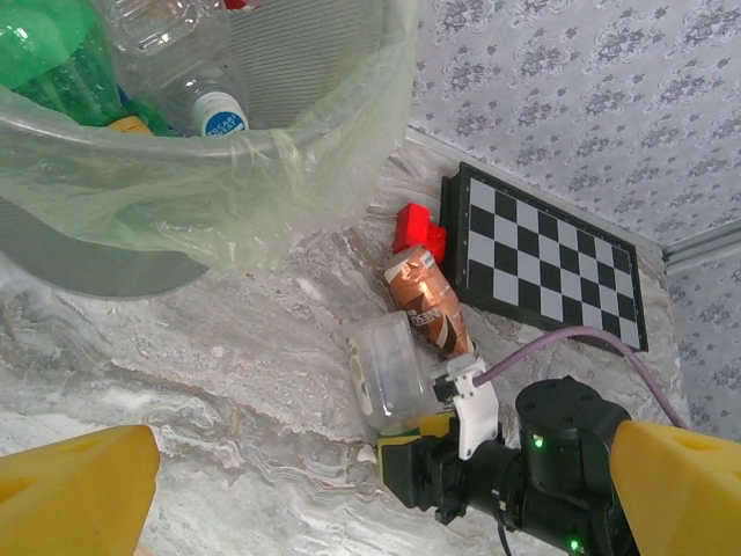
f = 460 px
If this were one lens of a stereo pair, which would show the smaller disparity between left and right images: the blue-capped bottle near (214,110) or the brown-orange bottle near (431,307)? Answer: The brown-orange bottle.
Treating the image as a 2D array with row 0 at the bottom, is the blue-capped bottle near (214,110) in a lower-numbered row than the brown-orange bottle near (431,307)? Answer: No.
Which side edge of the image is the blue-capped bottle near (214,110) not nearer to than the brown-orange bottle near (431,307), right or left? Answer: Right.
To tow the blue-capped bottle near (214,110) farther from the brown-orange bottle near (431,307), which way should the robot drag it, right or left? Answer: Left.
